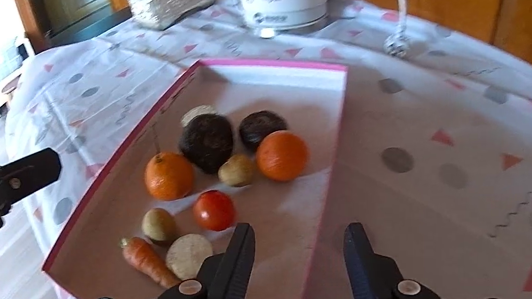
1. After a horizontal flip of the picture, would the small orange carrot at [148, 260] sit further to the right or left than the small tan round fruit at [236, 169]?
1) left
2) right
2)
2. Pushing the small orange carrot at [148, 260] from its left side in the image, would it travel toward the edge or the middle of the photo?
1) the middle
2) the edge
1)
3. Is a leftward sweep from the image centre the one that risks meeting the stem at [157, 158]?
1) yes
2) no
1)
4. Using top-left origin pixel coordinates, which of the pale-faced cut half fruit at [189, 255] or the small tan round fruit at [236, 169] has the minimum vertical coordinate?
1) the small tan round fruit
2) the pale-faced cut half fruit
1)
5. If the photo were read like a map with north at the top, which of the red tomato at [214, 210] or the stem at [157, 158] would be further south?
1) the stem
2) the red tomato
2)
